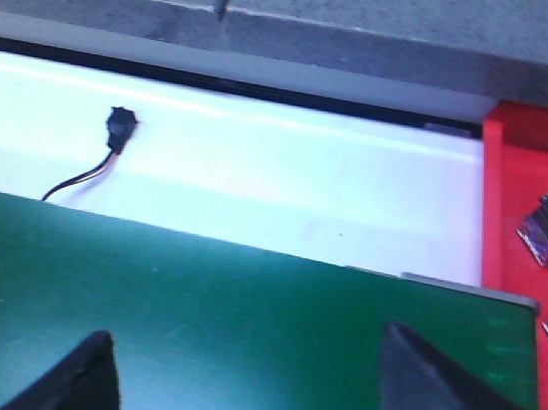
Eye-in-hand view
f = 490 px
Centering the claw on the red plastic tray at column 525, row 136 means moving it 0.219 metres to the right and 0.004 metres up.
From the end effector fingertips to the black plug it is 0.330 metres.
Depth-wise, along the approach, the red plastic tray lies in front of the fingers by 0.288 metres.
